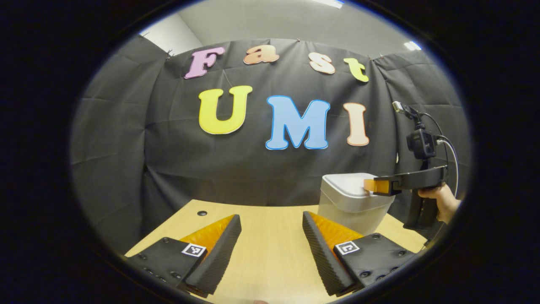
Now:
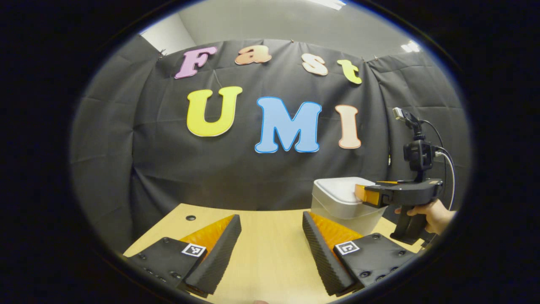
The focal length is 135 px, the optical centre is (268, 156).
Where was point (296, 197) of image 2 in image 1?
[305, 192]
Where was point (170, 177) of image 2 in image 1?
[182, 173]
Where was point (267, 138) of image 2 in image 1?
[277, 135]
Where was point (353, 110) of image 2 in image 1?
[361, 108]
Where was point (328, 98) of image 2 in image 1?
[336, 96]
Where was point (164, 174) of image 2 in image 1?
[176, 171]
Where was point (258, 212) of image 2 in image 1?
[268, 208]
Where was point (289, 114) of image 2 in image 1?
[298, 112]
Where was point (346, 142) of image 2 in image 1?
[354, 139]
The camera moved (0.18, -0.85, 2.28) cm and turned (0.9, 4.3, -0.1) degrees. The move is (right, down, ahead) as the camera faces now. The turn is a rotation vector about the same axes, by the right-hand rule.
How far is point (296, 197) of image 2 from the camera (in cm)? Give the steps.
Same point in image 1: (305, 192)
Lens distortion: too large to triangulate
Depth by eye ≈ 74.1 cm
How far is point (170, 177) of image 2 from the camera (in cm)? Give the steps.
Same point in image 1: (182, 173)
Lens distortion: too large to triangulate
Depth by eye ≈ 65.6 cm
